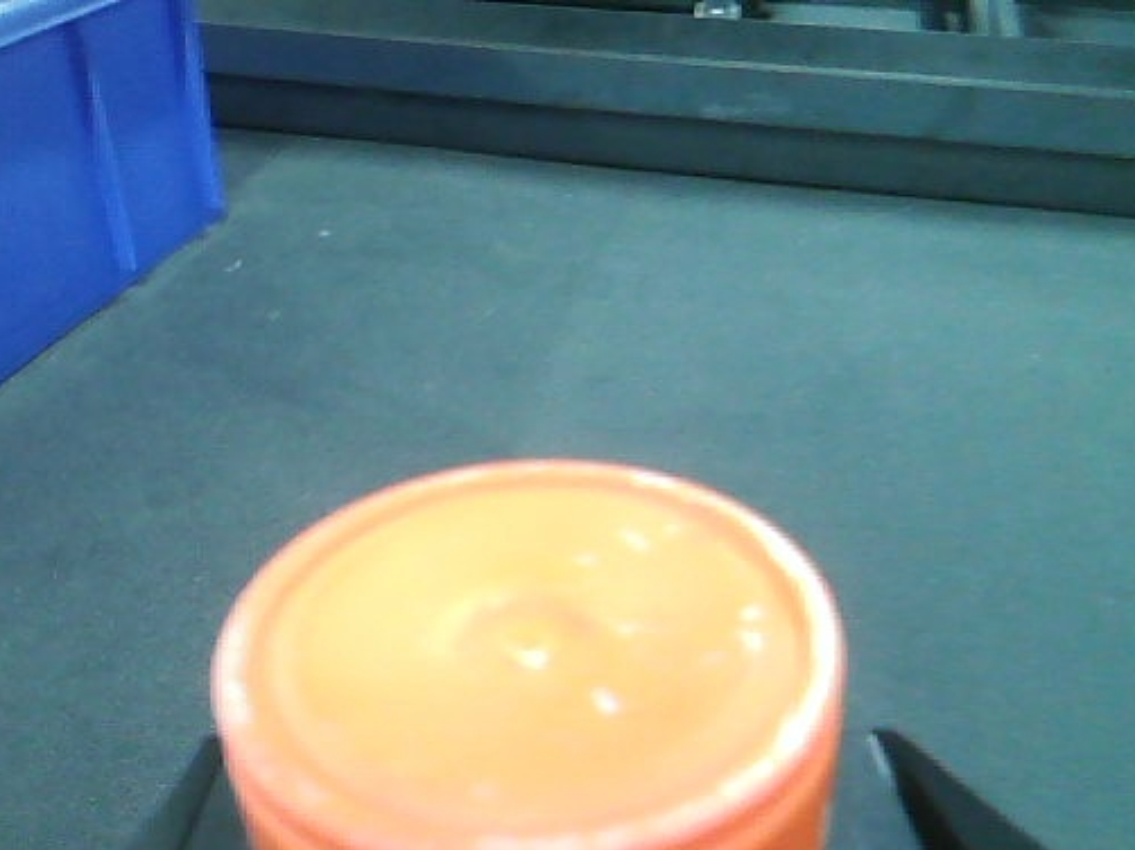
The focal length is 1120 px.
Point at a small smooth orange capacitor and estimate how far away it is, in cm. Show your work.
Pixel: (530, 749)
Edge pixels: (229, 773), (835, 773)
Size in the image = 835 − 229 = 606 px
Physical size ≈ 4.1 cm
Distance from the camera = focal length × physical size ÷ size in the image = 1120 × 4.1 ÷ 606 = 7.6 cm
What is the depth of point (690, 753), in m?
0.073
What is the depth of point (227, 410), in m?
0.564
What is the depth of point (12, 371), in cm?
58.8
